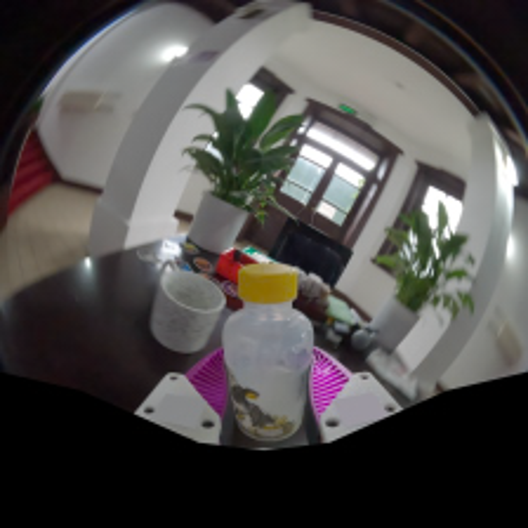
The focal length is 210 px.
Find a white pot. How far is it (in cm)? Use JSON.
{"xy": [218, 225], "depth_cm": 58.4}
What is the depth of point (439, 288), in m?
0.641
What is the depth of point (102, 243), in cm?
112.0
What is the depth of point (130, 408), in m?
0.129
